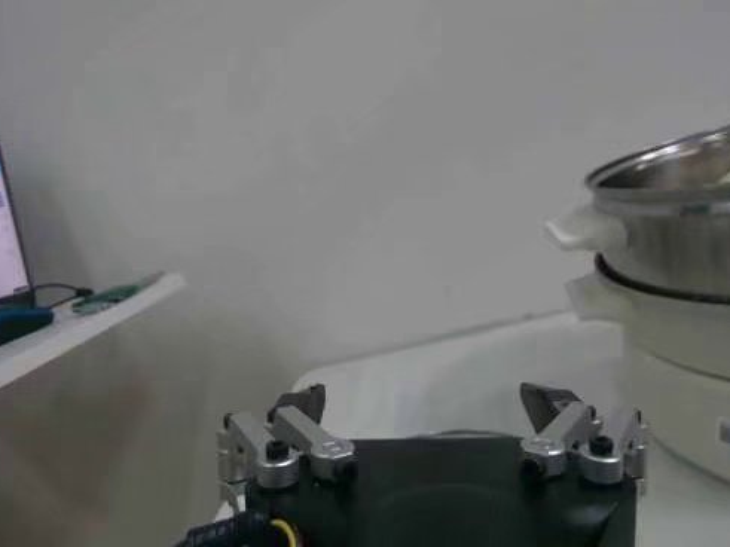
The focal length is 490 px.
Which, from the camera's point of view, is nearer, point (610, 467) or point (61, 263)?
point (610, 467)

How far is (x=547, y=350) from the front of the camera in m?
0.595

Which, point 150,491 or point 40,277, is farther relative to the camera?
point 150,491

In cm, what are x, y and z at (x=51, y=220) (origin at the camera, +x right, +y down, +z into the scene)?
(-49.3, -8.3, 80.2)

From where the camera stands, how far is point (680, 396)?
32.5 cm

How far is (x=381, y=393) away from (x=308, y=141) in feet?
1.181

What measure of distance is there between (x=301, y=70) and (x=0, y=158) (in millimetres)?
452

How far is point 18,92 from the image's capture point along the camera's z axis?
0.757 m

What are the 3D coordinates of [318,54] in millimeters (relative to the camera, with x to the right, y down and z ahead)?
(-61, -295, 665)

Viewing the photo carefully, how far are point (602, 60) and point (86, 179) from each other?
757mm

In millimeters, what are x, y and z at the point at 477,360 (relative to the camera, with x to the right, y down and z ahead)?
(148, 113, 626)

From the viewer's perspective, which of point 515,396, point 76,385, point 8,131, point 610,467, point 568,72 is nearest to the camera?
point 610,467

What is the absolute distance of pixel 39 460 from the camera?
3.062 ft

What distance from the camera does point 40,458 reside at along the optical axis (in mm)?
932

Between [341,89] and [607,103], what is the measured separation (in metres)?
0.353

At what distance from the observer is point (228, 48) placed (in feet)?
2.246

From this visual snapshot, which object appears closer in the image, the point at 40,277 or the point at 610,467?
the point at 610,467

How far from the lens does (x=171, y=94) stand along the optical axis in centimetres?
71.6

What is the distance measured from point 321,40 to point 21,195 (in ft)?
1.758

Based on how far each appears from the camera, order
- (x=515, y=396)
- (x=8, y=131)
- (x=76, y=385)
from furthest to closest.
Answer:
(x=76, y=385), (x=8, y=131), (x=515, y=396)

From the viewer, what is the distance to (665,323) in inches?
12.30

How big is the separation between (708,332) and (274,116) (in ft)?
1.938

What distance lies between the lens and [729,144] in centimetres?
44.0
